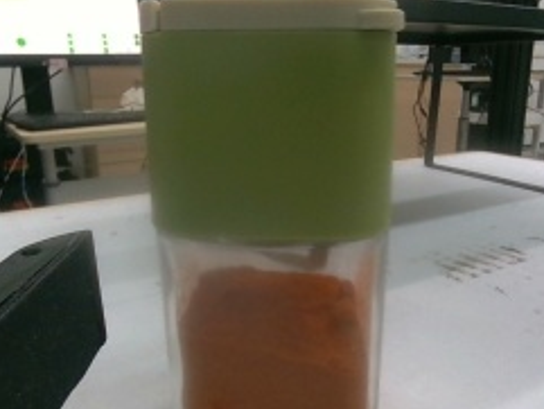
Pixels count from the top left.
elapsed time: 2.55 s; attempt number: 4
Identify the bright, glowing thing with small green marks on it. A monitor screen
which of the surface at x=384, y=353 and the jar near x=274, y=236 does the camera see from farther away The surface at x=384, y=353
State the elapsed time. 2.55 s
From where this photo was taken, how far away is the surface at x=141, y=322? Approximately 22.6cm
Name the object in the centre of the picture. A container of orange-brown powder or similar
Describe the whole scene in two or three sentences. A clear container with a green upper section and a cream top stands on a white table, holding an orange-brown substance. A black object sits at the left edge, and there are dark marks on the table to the right. Behind it is a room with a bright screen, other desks and some cables.
